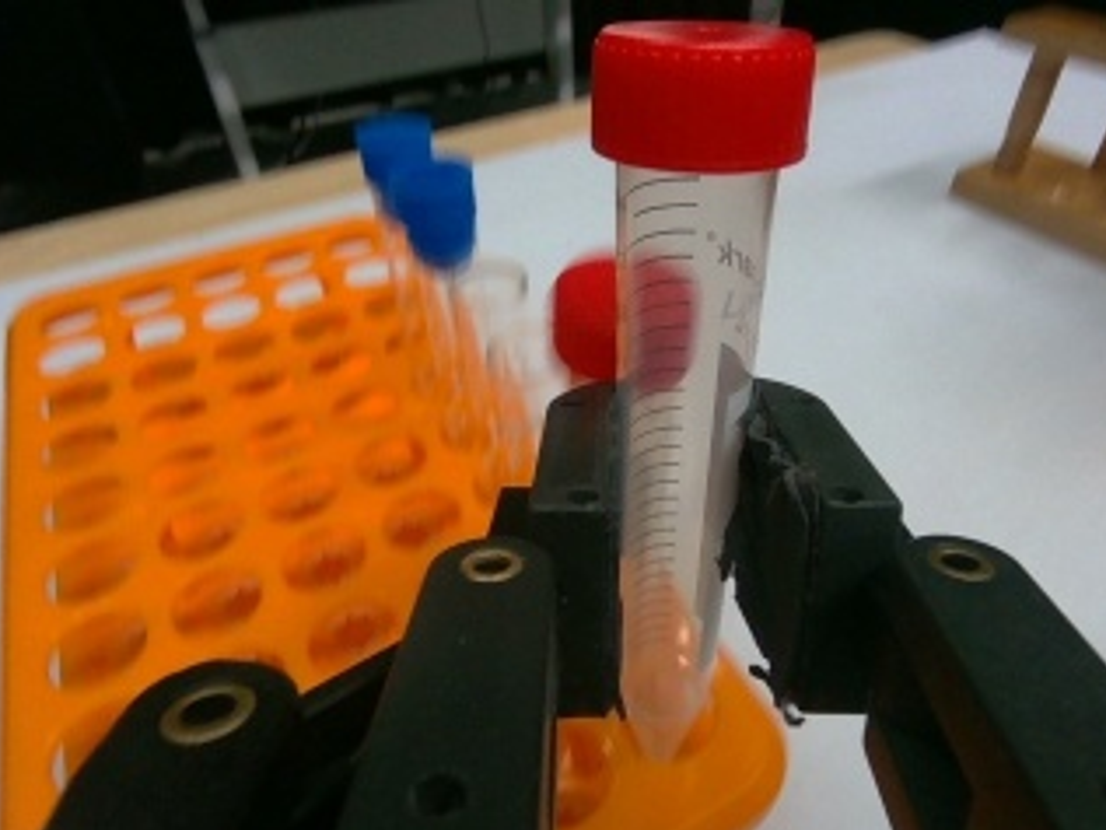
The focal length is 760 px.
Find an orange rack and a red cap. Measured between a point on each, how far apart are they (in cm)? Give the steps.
Orange rack: at (250, 471), depth ≈ 18.7 cm
Red cap: at (705, 82), depth ≈ 7.1 cm
Offset in the image plane ≈ 10.7 cm
Depth offset = 18.7 - 7.1 = 11.6 cm
Total distance = √(offset in the image plane² + depth offset²) = √(10.7² + 11.6²) = 15.8 cm
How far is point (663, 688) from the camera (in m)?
0.10
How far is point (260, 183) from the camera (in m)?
0.46
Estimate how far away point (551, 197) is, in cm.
40.1
